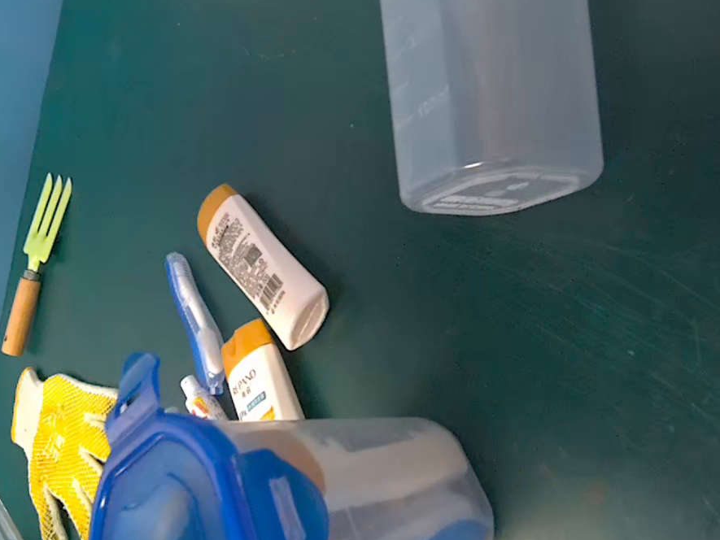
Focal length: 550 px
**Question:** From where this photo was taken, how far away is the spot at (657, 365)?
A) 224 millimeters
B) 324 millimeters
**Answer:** A

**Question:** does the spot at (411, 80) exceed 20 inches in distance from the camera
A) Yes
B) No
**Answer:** B

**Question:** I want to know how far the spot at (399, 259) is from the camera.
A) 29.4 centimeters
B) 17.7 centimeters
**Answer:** A

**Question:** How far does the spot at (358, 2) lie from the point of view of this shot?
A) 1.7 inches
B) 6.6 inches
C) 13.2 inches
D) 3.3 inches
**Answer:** C

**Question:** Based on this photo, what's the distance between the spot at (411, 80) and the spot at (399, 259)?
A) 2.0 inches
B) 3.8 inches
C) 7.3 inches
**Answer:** B

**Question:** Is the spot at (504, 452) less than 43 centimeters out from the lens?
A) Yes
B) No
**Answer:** A

